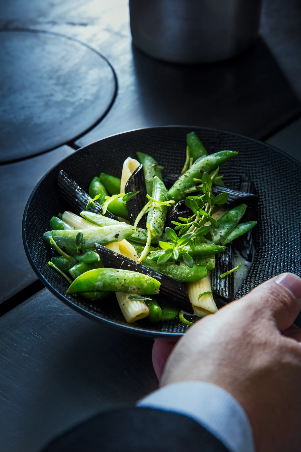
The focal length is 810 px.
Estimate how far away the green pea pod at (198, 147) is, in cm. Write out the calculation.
Edges: (187, 133), (200, 157)
Real size ≈ 2.0 cm
Size in pixels = √((200 - 187)² + (157 - 133)²) = 27 px
Depth = focal length · real size / size in pixels = 810 · 2.0 / 27 = 60.0 cm
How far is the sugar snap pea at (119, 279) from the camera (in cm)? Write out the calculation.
Edges: (70, 284), (160, 285)
Real size ≈ 5.7 cm
Size in pixels = √((160 - 70)² + (285 - 284)²) = 90 px
Depth = focal length · real size / size in pixels = 810 · 5.7 / 90 = 51.3 cm
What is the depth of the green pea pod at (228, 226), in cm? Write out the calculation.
Edges: (245, 204), (212, 241)
Real size ≈ 3.5 cm
Size in pixels = √((245 - 212)² + (241 - 204)²) = 50 px
Depth = focal length · real size / size in pixels = 810 · 3.5 / 50 = 56.7 cm
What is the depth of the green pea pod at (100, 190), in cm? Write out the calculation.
Edges: (90, 182), (108, 195)
Real size ≈ 1.6 cm
Size in pixels = √((108 - 90)² + (195 - 182)²) = 22 px
Depth = focal length · real size / size in pixels = 810 · 1.6 / 22 = 58.9 cm
